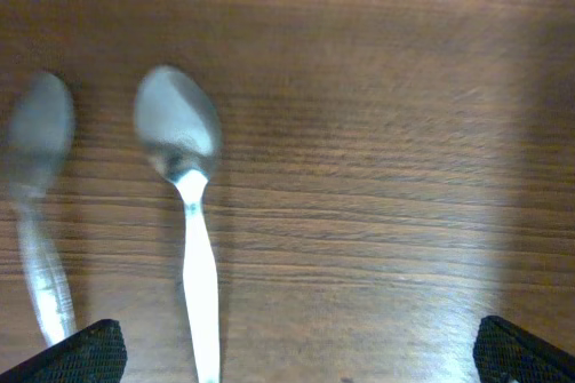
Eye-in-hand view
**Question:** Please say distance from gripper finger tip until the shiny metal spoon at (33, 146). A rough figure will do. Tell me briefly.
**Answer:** Measured from the fingertips, the shiny metal spoon at (33, 146) is 107 mm away.

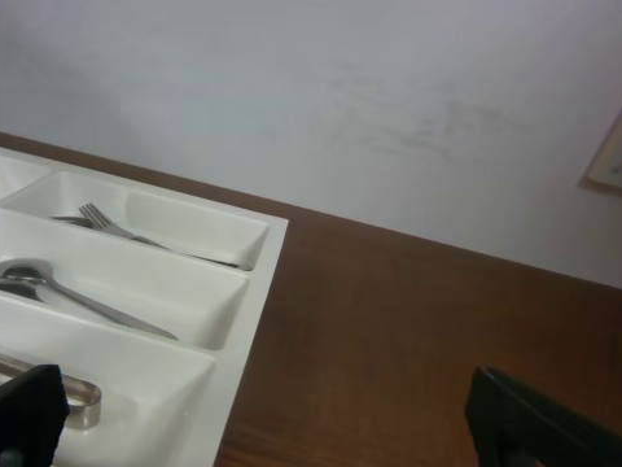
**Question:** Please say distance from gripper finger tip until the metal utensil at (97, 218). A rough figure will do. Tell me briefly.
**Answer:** Measured from the fingertips, the metal utensil at (97, 218) is 421 mm away.

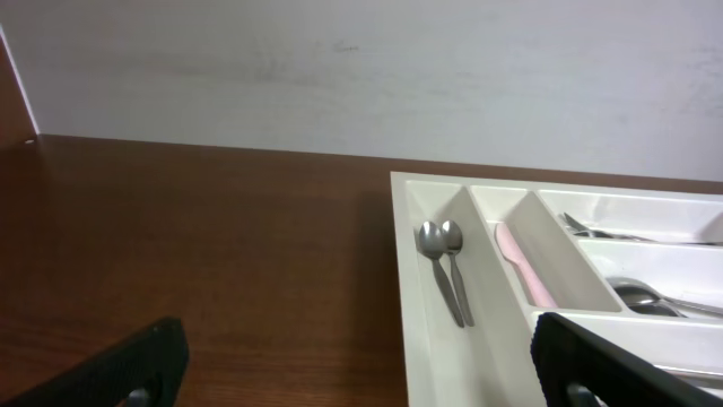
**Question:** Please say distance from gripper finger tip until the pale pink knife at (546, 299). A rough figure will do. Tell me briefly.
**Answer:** Measured from the fingertips, the pale pink knife at (546, 299) is 314 mm away.

